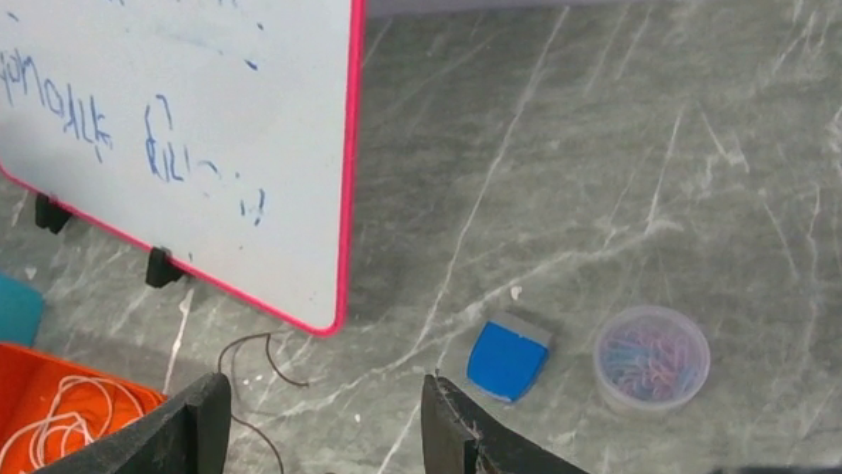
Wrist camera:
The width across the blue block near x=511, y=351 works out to 4.4 centimetres.
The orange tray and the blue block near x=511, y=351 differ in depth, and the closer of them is the blue block.
